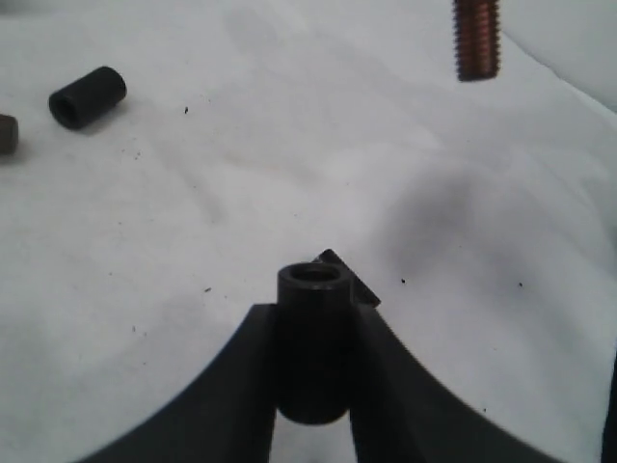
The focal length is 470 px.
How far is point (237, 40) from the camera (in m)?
0.33
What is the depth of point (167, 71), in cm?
27.1
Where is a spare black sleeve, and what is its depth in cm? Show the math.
Pixel: (88, 96)
Edge pixels: (54, 118), (123, 80)
Span in the image = sqrt((123 - 54)^2 + (118 - 80)^2) = 79 px
Actual span ≈ 3.7 cm
Distance from the camera = focal length * actual span / span in the image = 470 * 3.7 / 79 = 22.0 cm
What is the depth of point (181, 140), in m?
0.24
